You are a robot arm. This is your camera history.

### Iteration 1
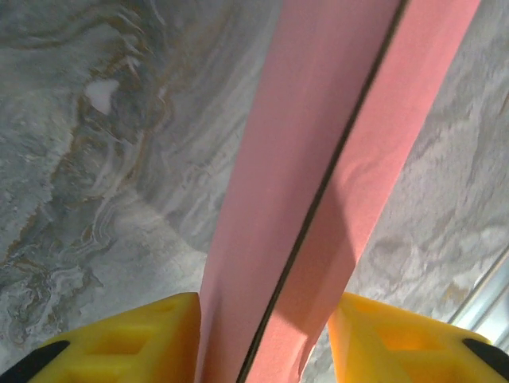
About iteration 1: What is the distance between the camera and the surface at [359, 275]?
227 millimeters


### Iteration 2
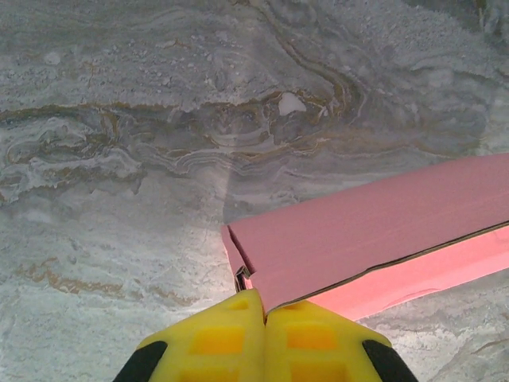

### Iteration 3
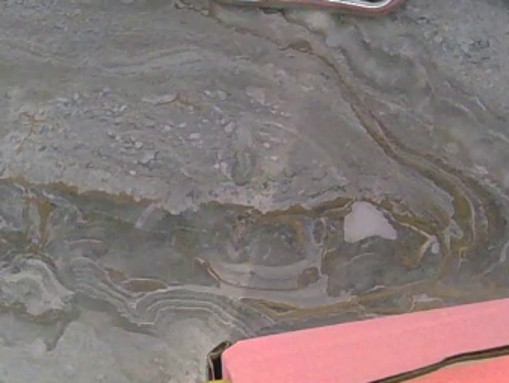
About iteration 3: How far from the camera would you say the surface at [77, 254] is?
236 millimeters

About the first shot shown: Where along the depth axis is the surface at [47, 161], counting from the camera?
200 millimeters

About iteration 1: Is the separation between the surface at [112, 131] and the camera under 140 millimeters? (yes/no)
no

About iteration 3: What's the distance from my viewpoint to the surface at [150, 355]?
223 millimeters

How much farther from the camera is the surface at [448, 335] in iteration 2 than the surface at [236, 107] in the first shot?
55 millimeters

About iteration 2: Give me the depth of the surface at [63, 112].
225 millimeters

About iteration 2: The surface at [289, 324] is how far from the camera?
71 millimeters

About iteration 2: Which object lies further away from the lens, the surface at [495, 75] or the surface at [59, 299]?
the surface at [495, 75]

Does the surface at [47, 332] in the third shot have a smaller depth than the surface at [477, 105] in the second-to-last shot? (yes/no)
yes

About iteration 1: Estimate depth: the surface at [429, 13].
61 millimeters

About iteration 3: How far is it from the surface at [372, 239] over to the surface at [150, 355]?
100 millimeters

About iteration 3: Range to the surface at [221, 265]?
238 millimeters

